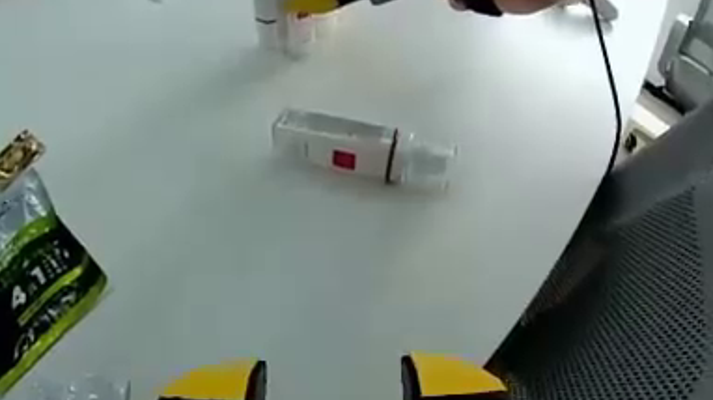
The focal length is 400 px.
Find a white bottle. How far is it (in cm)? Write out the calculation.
Position in the image: (340, 144)
Edges: (273, 127), (449, 169)
Span in pixels = sqrt((449 - 273)**2 + (169 - 127)**2) = 181 px
True span ~ 12.0 cm
Depth = focal length * true span / span in pixels = 400 * 12.0 / 181 = 26.5 cm
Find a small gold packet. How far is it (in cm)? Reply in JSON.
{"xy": [21, 154], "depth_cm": 28.2}
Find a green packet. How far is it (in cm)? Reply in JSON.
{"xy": [25, 277], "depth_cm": 20.1}
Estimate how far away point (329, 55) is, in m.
0.37
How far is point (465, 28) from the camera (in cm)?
42.3
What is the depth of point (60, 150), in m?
0.28
